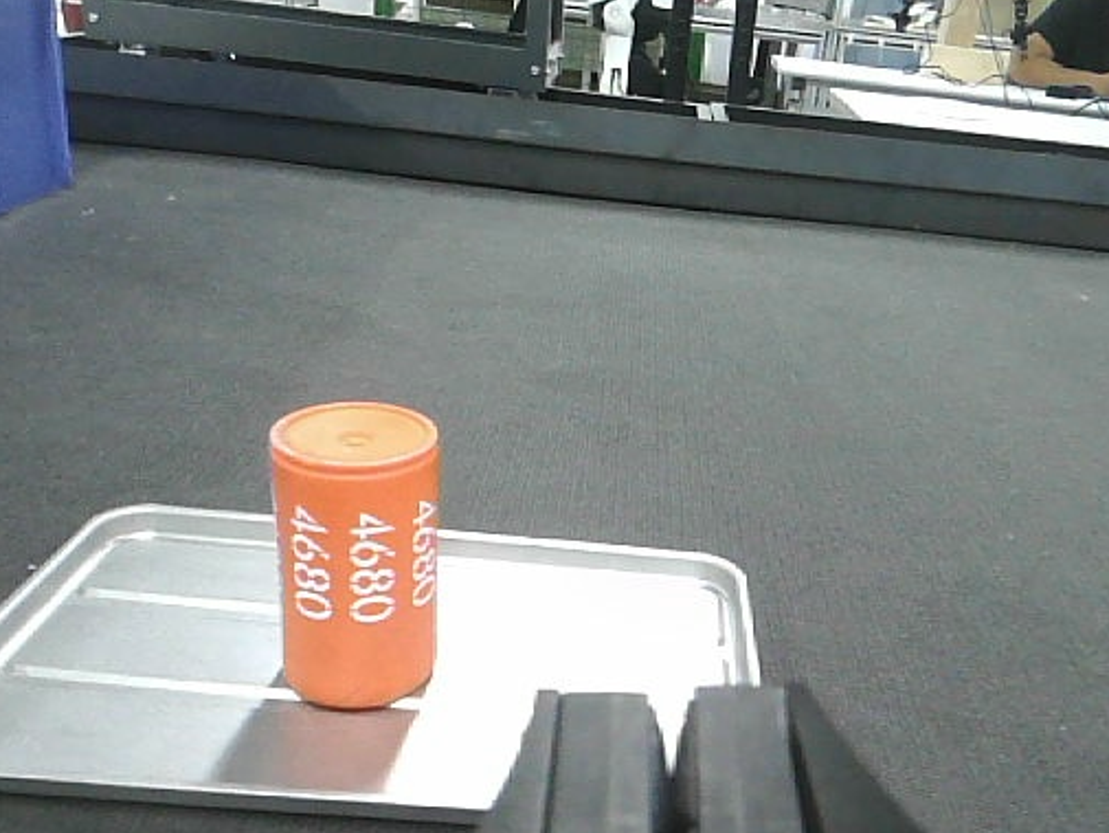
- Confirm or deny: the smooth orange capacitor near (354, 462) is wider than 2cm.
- Yes
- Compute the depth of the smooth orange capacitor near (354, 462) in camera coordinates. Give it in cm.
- 29.4cm
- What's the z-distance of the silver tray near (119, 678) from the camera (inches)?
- 12.7in
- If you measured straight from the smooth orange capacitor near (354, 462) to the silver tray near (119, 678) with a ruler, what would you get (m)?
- 0.103m
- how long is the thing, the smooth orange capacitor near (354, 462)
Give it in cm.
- 8.9cm
